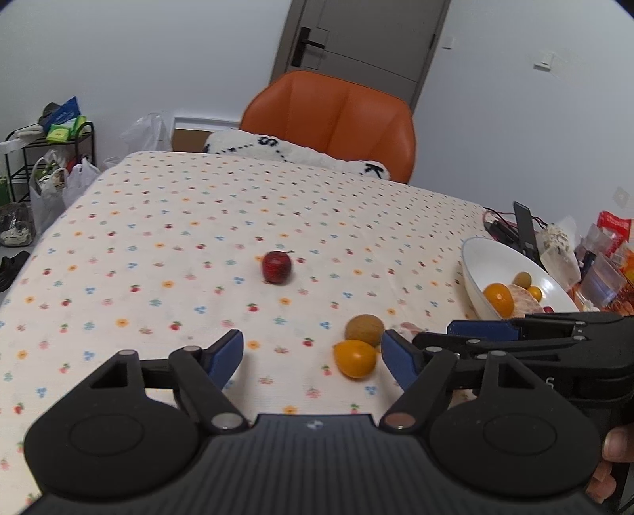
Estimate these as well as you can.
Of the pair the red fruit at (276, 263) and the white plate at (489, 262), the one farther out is the white plate.
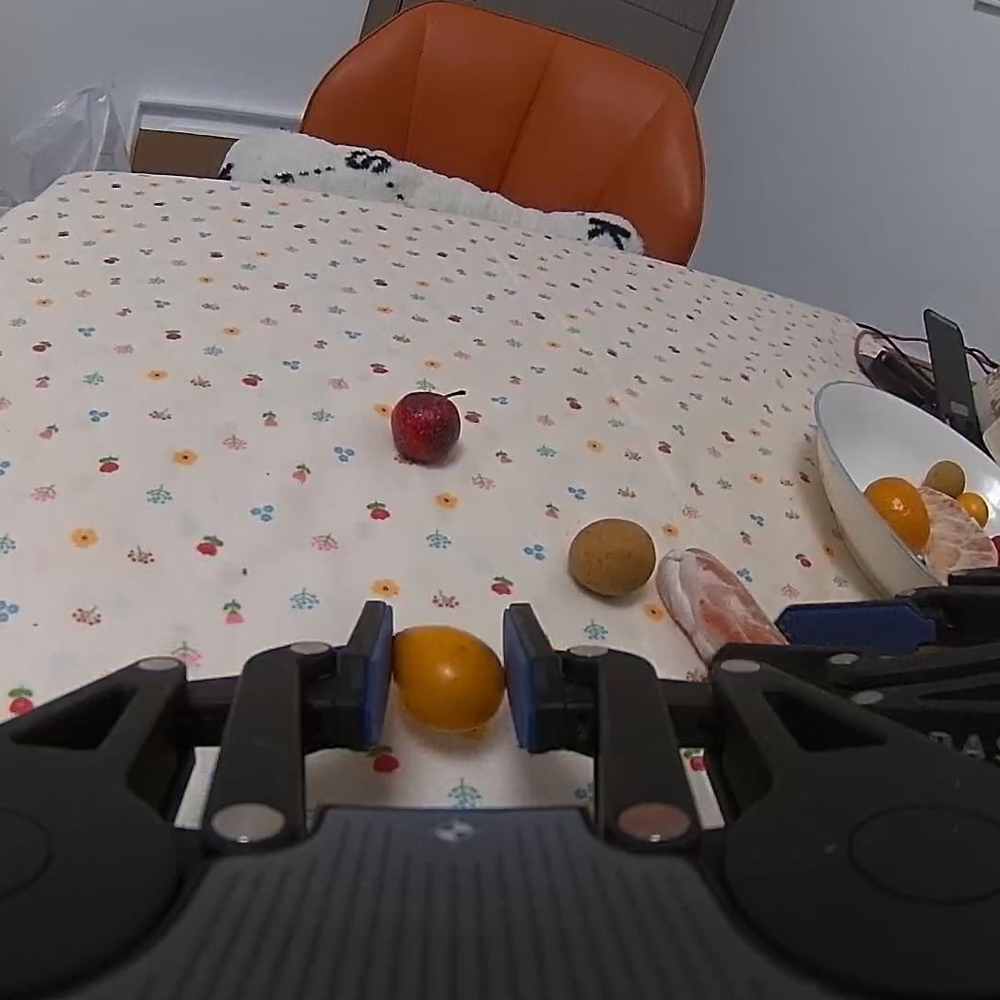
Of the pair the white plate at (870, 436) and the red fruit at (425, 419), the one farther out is the white plate.
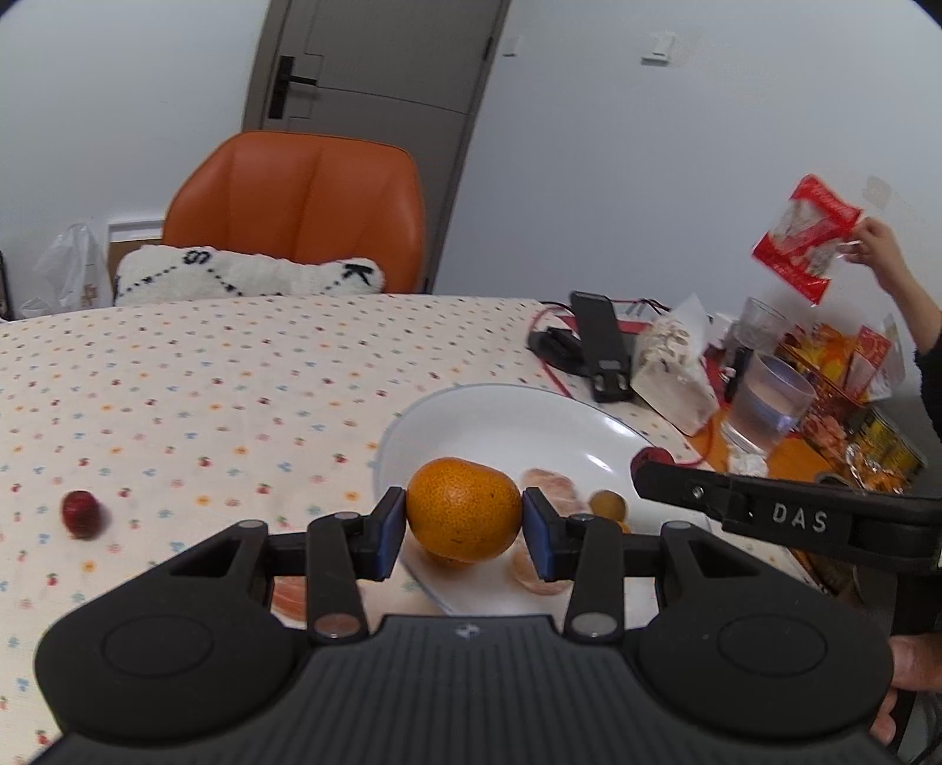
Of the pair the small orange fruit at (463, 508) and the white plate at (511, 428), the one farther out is the white plate.
